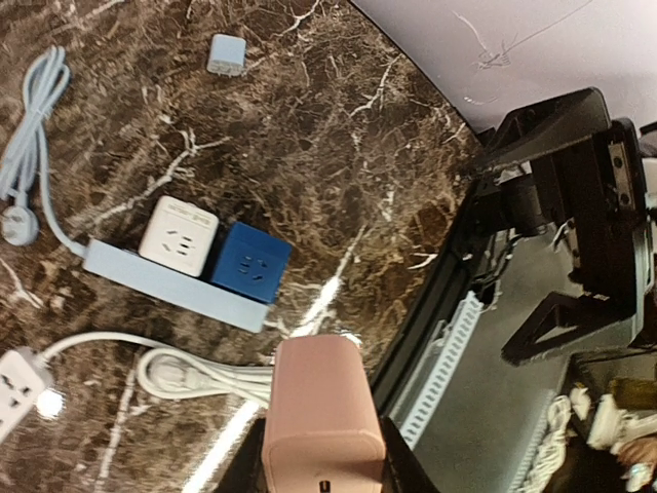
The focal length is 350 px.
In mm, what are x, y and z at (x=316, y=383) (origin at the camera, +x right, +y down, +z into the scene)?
(-1, 34, 83)

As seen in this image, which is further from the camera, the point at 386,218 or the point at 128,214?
the point at 386,218

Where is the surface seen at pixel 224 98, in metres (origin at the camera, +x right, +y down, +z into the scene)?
(-0.112, -0.176, 0.380)

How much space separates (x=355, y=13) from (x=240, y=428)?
629 millimetres

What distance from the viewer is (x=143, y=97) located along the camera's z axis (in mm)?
336

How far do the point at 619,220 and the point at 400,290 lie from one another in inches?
12.84

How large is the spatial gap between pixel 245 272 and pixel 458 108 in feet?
1.857

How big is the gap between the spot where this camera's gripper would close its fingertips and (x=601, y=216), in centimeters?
18.0

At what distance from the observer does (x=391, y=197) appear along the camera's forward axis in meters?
0.469

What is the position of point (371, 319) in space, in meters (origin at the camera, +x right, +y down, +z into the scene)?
(0.063, 0.088, 0.425)

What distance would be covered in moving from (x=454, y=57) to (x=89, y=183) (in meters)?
0.610

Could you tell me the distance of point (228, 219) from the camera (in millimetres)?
365

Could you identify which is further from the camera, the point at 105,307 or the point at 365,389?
the point at 105,307

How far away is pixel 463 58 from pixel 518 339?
565mm

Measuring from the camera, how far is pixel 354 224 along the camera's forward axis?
1.428 feet

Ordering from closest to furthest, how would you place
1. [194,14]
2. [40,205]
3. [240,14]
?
[40,205] → [194,14] → [240,14]

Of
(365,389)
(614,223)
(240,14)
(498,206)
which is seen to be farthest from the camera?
(498,206)

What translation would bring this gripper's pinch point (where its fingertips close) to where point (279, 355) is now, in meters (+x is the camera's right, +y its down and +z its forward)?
(-0.014, -0.023, 0.006)

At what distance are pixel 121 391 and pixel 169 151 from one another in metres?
0.252

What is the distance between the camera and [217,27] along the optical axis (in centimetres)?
38.8

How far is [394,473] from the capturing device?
2.58 inches

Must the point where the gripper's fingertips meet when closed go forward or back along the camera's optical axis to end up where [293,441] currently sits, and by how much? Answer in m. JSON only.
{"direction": "back", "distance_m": 0.027}

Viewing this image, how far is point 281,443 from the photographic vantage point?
6.6 cm

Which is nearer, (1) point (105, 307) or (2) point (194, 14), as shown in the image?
(1) point (105, 307)

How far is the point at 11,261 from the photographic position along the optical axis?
253 mm

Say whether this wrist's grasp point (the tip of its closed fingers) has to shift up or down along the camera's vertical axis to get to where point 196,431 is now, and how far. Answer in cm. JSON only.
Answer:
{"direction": "down", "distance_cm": 13.4}

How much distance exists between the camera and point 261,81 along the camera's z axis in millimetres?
406
